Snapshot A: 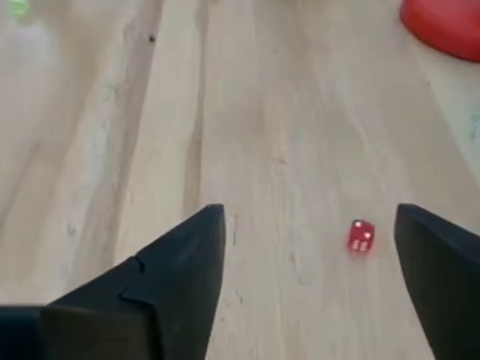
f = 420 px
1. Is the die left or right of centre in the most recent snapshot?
Right
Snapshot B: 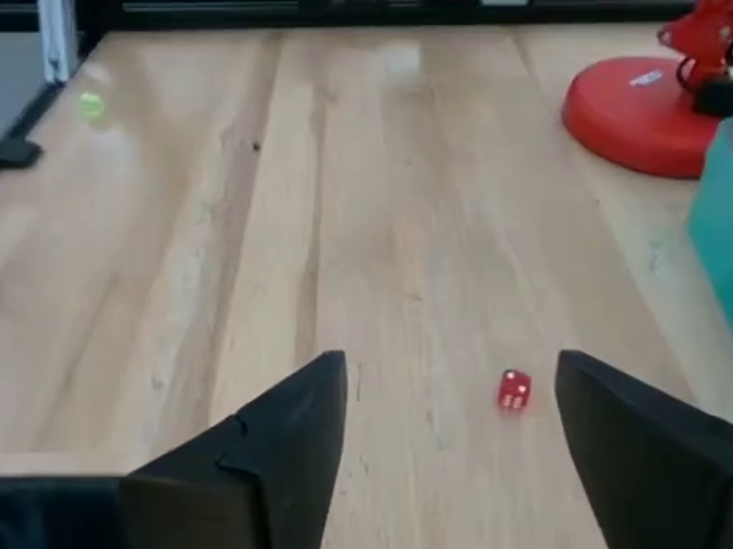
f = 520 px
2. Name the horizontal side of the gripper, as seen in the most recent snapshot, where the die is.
Right
